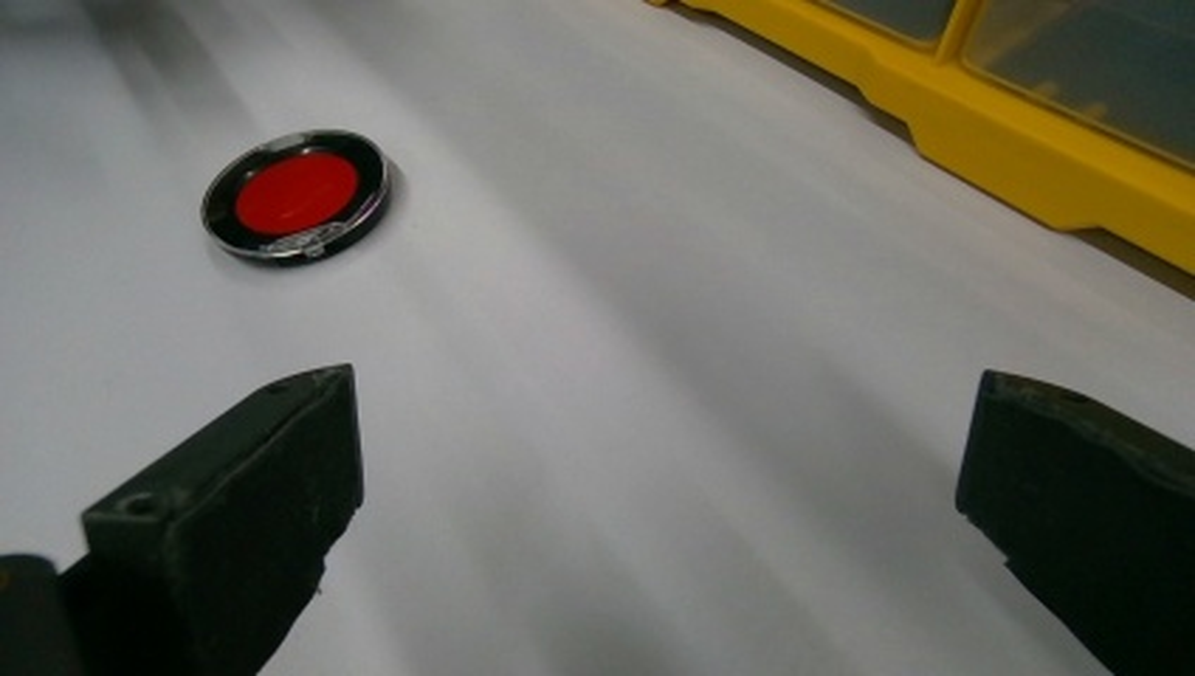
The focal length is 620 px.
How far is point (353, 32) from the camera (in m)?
0.28
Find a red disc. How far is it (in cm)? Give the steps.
Pixel: (297, 192)
Opposite edges: (236, 214), (357, 173)
Size in pixels = sqrt((357 - 236)**2 + (214 - 173)**2) = 128 px
Real size ~ 4.1 cm
Depth = focal length * real size / size in pixels = 620 * 4.1 / 128 = 19.9 cm
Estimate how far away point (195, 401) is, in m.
0.17
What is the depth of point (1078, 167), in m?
0.17
